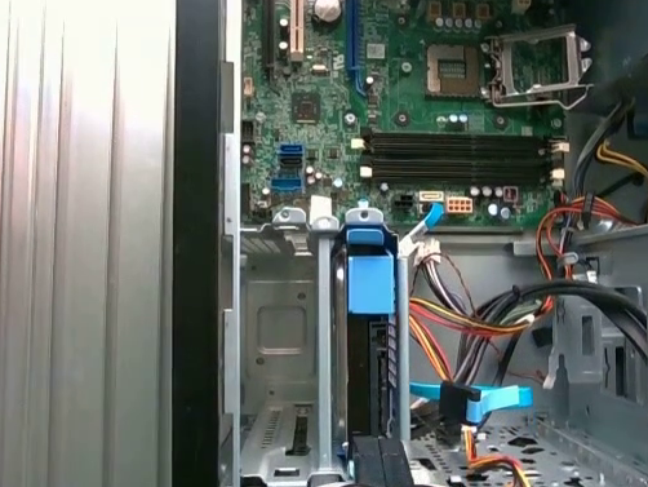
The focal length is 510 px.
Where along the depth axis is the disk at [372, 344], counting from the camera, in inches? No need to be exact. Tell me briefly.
The disk at [372, 344] sits about 9 inches away.
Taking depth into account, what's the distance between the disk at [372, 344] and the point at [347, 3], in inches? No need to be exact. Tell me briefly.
I get 11 inches.
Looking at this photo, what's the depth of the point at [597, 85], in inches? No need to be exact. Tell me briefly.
Somewhere near 14 inches.
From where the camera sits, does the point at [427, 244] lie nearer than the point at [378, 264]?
No
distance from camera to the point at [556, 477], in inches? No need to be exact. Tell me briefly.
It's about 11 inches away.
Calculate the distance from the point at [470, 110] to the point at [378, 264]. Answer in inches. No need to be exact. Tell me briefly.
Close to 8 inches.
